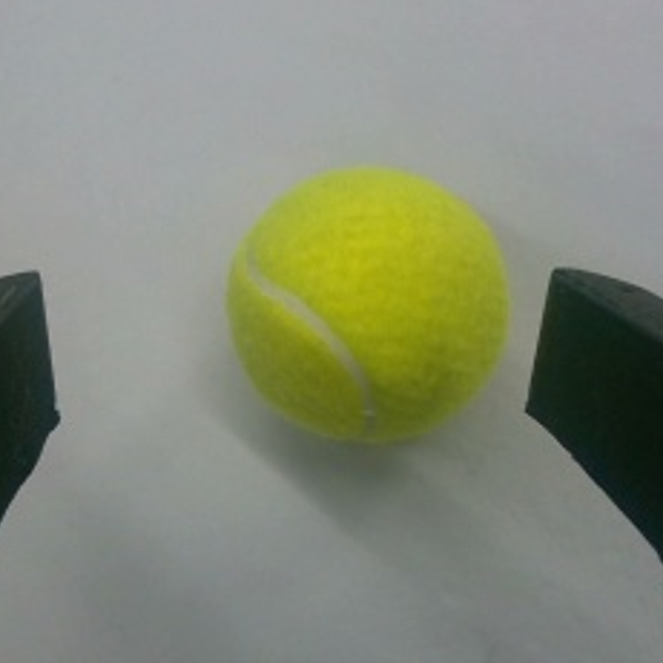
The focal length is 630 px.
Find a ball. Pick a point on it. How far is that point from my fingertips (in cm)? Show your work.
Where the fingertips would meet: pixel (298, 354), depth ~ 11.2 cm
Ball: pixel (365, 302), depth ~ 12.1 cm
Ahead = object depth - fingertip depth = 12.1 - 11.2 = 0.9 cm
Right of the fingertips ~ 1.4 cm
Down from the fingertips ~ -0.9 cm
Total distance = sqrt(ahead**2 + right**2 + down**2) = sqrt(0.9**2 + 1.4**2 + (-0.9)**2) = 1.9 cm
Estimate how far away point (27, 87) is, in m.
0.27
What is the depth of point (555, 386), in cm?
9.4
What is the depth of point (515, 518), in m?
0.16
